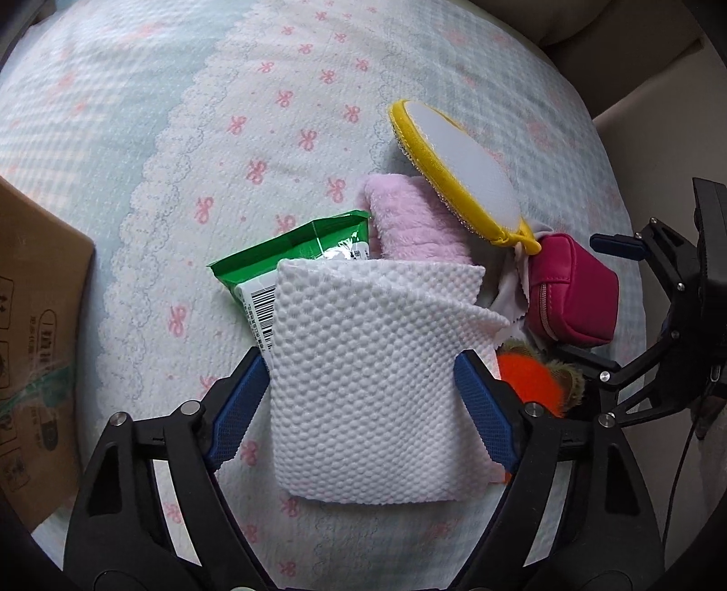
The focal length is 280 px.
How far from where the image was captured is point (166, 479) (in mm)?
95

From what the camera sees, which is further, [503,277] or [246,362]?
[503,277]

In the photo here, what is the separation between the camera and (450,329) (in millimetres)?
106

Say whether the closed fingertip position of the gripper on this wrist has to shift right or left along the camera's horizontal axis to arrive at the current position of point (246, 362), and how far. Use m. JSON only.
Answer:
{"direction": "left", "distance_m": 0.045}

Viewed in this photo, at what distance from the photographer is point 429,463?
3.87 inches

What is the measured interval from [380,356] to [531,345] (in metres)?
0.137

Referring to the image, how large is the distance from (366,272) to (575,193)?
0.889 feet

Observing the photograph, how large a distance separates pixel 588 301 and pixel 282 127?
0.227 meters

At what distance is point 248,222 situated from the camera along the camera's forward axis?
13.8cm

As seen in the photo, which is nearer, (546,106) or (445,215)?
(445,215)

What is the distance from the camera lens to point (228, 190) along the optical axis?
13.7cm

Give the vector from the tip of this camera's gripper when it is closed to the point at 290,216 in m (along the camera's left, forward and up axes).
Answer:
(0.040, 0.014, 0.068)

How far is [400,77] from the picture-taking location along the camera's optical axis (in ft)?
0.605

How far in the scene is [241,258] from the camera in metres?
0.109

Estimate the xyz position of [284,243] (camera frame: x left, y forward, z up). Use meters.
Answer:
(0.033, 0.112, 0.014)

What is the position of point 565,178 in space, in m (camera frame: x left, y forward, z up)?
(-0.210, 0.224, 0.104)

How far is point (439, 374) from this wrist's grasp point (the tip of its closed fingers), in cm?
4.0

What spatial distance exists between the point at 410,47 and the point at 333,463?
0.315 metres

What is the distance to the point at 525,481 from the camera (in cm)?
4.4

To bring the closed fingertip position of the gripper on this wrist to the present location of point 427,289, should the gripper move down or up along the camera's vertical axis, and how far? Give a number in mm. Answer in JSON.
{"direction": "up", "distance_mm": 30}

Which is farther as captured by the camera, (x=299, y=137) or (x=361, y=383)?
(x=299, y=137)

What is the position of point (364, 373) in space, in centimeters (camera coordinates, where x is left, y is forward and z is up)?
(0.0, 9.3, -3.3)

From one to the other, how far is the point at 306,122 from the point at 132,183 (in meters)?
0.119

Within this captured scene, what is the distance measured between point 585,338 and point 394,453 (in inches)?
5.91

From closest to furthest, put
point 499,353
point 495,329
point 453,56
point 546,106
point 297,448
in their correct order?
point 297,448 < point 495,329 < point 499,353 < point 453,56 < point 546,106

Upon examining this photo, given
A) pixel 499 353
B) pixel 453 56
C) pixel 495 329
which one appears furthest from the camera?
pixel 453 56

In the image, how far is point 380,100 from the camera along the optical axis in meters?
0.175
